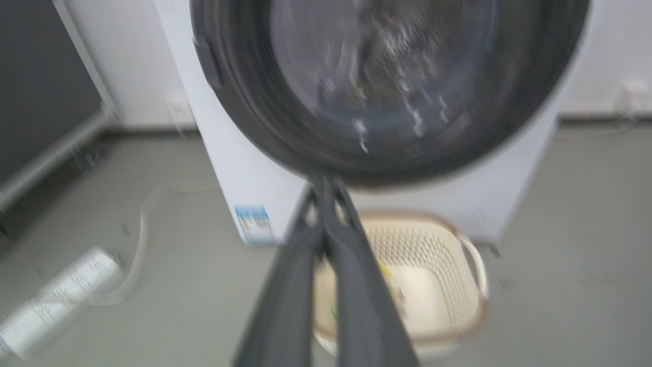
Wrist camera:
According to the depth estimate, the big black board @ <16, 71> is 0.741 metres from the camera.
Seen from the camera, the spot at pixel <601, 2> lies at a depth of 0.325 metres.
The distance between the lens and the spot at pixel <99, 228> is 0.840 metres.
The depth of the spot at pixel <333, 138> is 0.468 metres.
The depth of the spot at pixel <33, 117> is 0.802 metres.
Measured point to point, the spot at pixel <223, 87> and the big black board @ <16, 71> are 0.800 metres apart.
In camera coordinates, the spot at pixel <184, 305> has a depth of 0.636 metres.
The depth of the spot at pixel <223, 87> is 0.408 metres.
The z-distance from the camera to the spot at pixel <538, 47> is 0.335 metres.
